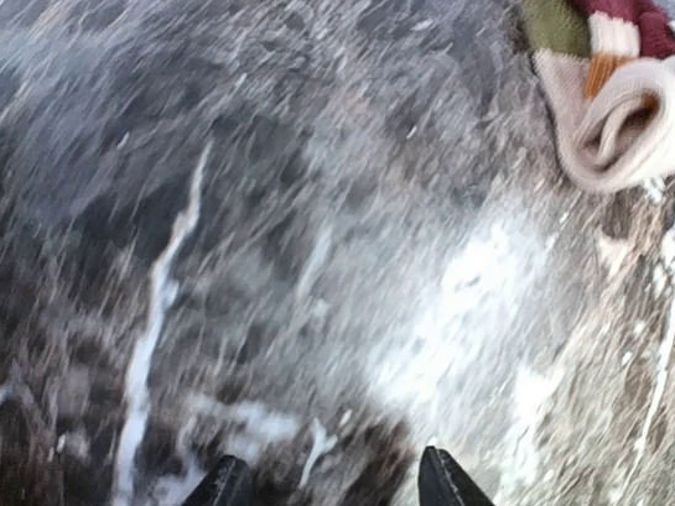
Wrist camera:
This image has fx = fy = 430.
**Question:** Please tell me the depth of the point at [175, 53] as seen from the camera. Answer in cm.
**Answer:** 9.7 cm

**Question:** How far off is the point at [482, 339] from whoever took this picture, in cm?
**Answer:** 10.9 cm

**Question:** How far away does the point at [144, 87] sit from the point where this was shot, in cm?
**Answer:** 9.5 cm

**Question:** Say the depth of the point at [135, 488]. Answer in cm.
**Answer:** 9.0 cm

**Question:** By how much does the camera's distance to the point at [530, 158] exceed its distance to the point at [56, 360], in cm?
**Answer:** 2.6 cm

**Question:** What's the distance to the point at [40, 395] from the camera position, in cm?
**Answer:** 8.7 cm

